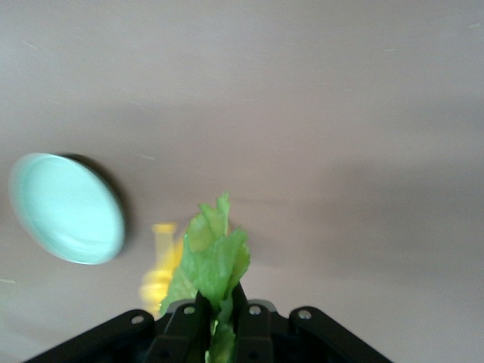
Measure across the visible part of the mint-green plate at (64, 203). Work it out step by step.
True size ≈ 23.4 cm
Opposite edges: (20, 160), (115, 255)
Size in the image = √((115 - 20)² + (255 - 160)²) = 134 px
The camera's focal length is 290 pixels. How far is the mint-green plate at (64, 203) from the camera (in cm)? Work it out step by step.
Depth = focal length × true size / size in the image = 290 × 23.4 / 134 = 50.6 cm
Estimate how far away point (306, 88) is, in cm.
33.4
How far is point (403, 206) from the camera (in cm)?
35.3
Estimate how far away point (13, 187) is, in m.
0.526
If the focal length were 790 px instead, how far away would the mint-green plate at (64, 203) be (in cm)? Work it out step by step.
Depth = focal length × true size / size in the image = 790 × 23.4 / 134 = 138.0 cm
